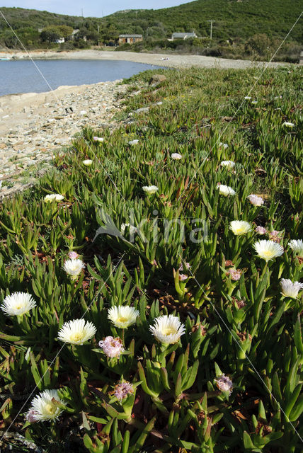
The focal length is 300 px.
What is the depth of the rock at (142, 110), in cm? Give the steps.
Edges: (135, 111), (149, 109)
True size ≈ 26.9 cm
Size in pixels = sqrt((149 - 135)^2 + (111 - 109)^2) = 14 px
Distance = focal length * true size / size in pixels = 300 * 26.9 / 14 = 576.4 cm
